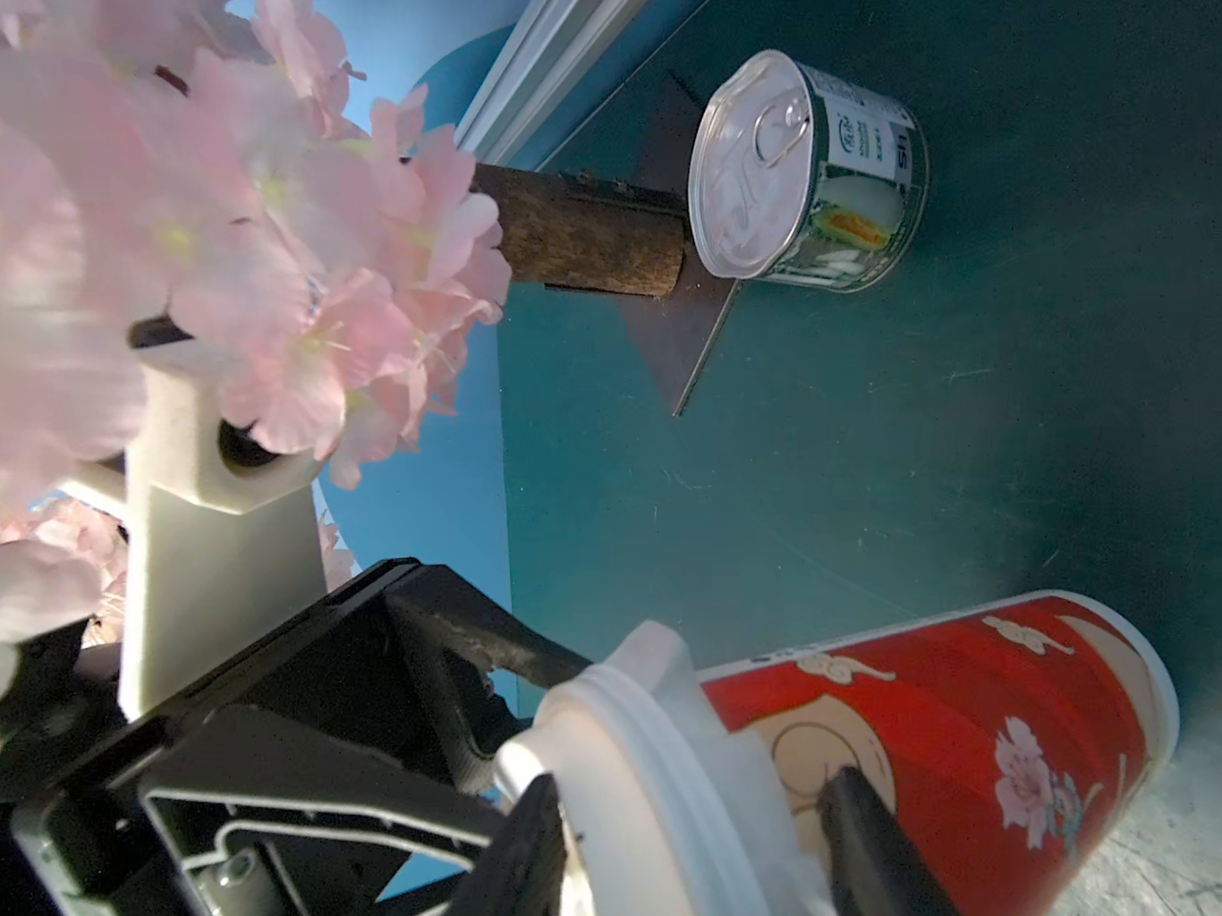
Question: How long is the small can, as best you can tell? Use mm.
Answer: 95 mm

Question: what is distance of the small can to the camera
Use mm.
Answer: 206 mm

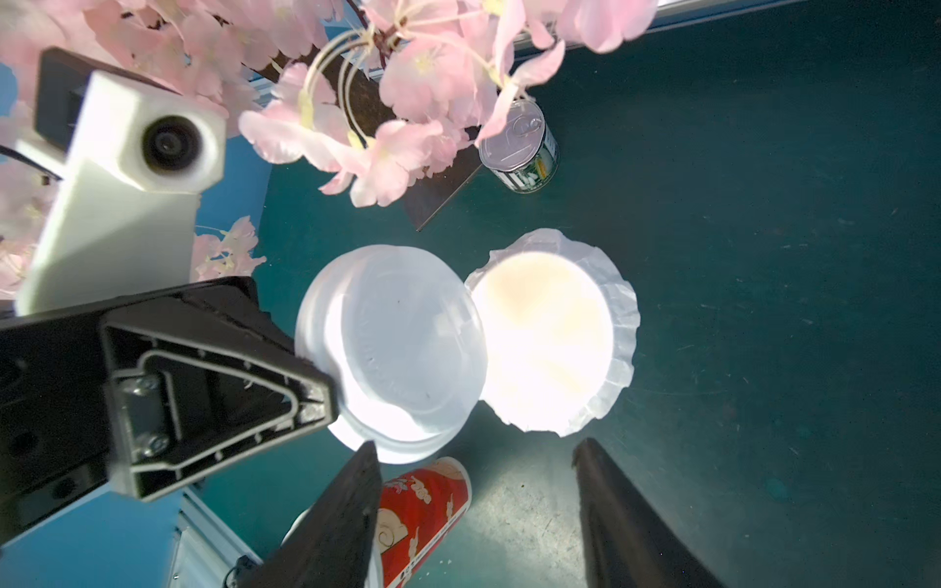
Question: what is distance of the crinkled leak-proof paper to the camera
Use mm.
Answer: 175 mm

